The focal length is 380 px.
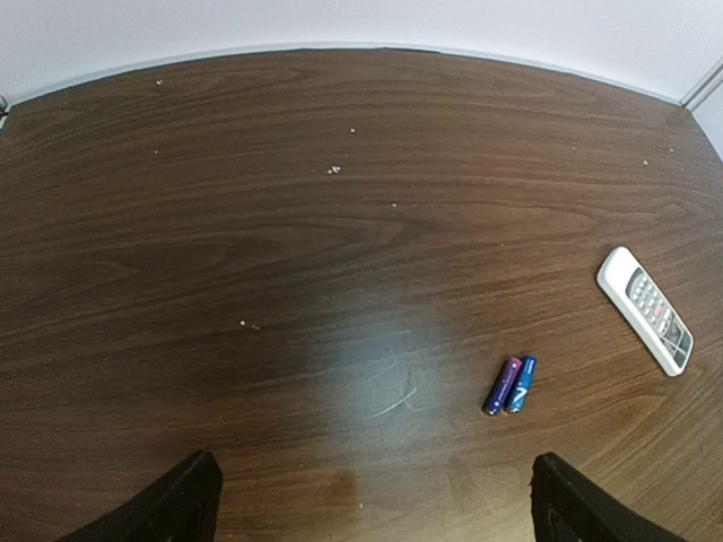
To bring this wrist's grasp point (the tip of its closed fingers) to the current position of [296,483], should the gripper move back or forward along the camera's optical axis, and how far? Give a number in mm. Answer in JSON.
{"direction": "forward", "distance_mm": 115}

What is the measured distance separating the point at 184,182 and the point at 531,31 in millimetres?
462

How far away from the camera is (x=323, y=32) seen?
0.364 meters

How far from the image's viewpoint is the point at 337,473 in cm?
21.4

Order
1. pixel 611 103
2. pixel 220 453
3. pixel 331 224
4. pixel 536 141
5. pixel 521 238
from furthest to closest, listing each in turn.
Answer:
1. pixel 611 103
2. pixel 536 141
3. pixel 521 238
4. pixel 331 224
5. pixel 220 453

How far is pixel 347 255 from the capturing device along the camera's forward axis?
0.885 feet

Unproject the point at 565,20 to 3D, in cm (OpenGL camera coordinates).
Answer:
(26.3, 35.5, -38.6)

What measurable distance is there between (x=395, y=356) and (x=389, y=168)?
154 mm

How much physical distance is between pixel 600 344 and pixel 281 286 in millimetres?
261

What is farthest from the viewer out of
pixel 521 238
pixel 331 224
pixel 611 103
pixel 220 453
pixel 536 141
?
pixel 611 103

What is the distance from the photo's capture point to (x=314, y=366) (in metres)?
0.237

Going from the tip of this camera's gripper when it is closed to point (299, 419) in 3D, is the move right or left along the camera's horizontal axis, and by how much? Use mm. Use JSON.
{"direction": "left", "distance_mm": 45}

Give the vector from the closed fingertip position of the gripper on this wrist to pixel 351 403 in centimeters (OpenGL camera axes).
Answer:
(-1.3, -2.3, -13.9)

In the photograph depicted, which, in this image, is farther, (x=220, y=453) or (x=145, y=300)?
(x=145, y=300)

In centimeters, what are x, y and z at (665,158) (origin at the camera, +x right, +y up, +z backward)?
(42.7, 18.0, -41.9)

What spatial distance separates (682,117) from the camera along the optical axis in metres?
0.498

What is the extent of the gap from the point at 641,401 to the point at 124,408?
15.94 inches

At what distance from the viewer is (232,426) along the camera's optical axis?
214 millimetres

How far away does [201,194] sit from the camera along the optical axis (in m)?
0.268

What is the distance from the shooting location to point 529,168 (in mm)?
339

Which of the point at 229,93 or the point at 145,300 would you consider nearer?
the point at 145,300

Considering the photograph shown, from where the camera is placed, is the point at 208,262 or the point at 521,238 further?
the point at 521,238

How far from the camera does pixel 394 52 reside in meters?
0.375

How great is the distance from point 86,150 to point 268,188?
0.612ft

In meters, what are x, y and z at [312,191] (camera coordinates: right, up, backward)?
(-0.045, 0.070, -0.285)

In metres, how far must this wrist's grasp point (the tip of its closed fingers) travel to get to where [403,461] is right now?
0.145

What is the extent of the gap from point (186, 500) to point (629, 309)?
0.346 meters
